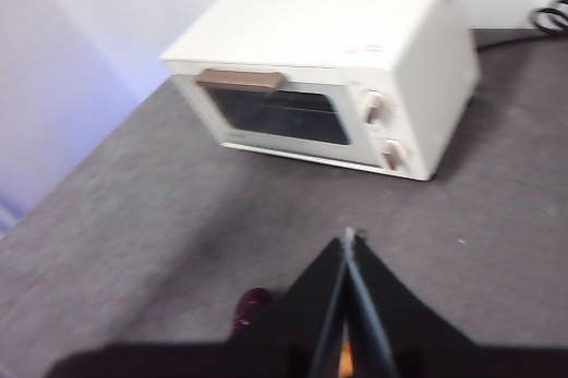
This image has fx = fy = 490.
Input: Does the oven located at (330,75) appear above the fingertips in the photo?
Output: Yes.
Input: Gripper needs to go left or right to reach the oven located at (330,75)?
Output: Left.
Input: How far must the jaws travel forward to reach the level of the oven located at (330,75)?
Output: About 16 in.
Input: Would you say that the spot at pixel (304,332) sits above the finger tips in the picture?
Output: No.
